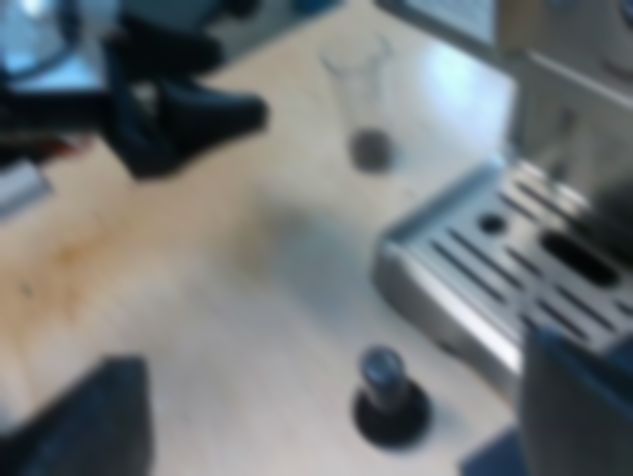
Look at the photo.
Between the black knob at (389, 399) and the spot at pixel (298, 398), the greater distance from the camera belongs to the spot at pixel (298, 398).
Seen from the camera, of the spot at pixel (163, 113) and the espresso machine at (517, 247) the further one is the espresso machine at (517, 247).
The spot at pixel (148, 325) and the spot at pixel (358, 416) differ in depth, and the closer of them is the spot at pixel (358, 416).
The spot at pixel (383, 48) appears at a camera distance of 48.8 cm.
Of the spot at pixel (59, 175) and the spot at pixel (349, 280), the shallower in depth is the spot at pixel (349, 280).
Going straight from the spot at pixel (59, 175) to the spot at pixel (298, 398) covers 36.7 cm.
